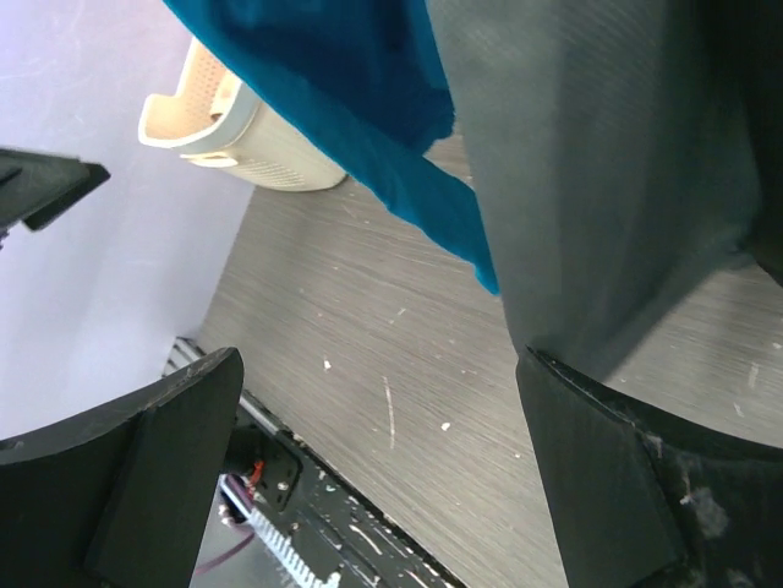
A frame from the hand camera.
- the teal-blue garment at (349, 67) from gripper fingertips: 134 mm
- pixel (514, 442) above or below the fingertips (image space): below
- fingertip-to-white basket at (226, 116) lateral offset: 166 mm to the left
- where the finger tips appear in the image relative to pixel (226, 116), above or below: below
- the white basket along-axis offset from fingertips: 391 mm
